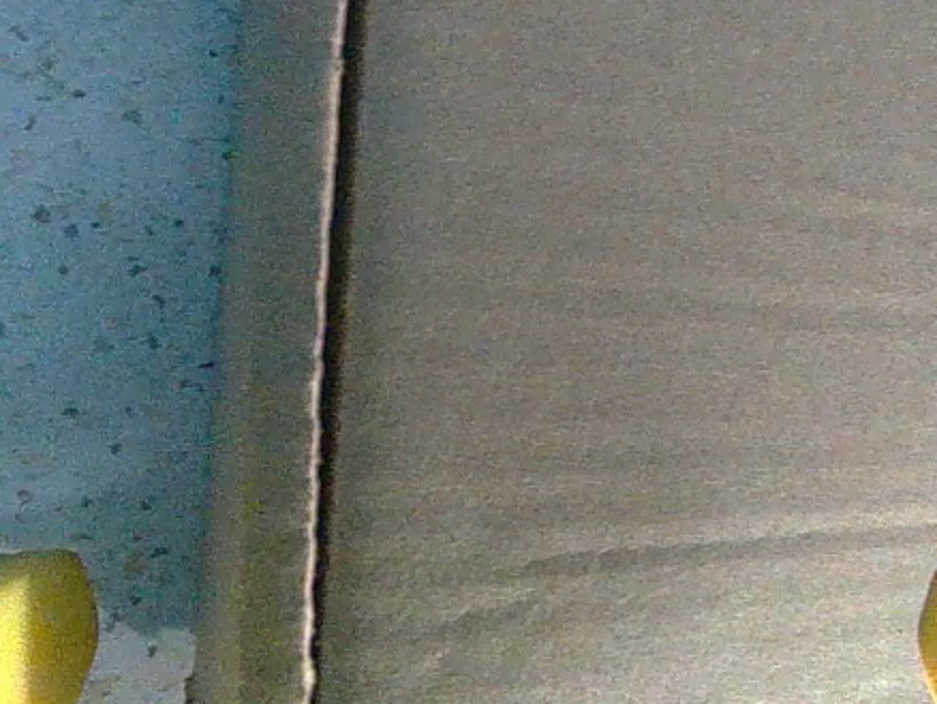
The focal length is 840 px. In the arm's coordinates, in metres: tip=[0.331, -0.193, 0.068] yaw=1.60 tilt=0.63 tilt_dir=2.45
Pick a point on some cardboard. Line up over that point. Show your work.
Cardboard: at (756, 152)
Going straight down, the gripper lands at: (360, 488)
Error right in the picture ~ 0.091 m
Error up in the picture ~ 0.065 m
Picture right, in the arm's axes = (cos(yaw), sin(yaw)) = (cos(1.60), sin(1.60)) = (-0.029, 1.000)
Picture up, in the arm's axes = (-sin(yaw), cos(yaw)) = (-1.000, -0.029)
Move = error right * picture right + error up * picture up = 0.091 * (-0.029, 1.000) + 0.065 * (-1.000, -0.029) = (-0.068, 0.089) m
New position = tip + move = (0.331, -0.193) + (-0.068, 0.089) = (0.263, -0.104) m
Distance to move = sqrt((-0.068)**2 + 0.089**2) = 0.112 m
Already lined up (within 0.02 m)? 0.112 >= 0.02, so no
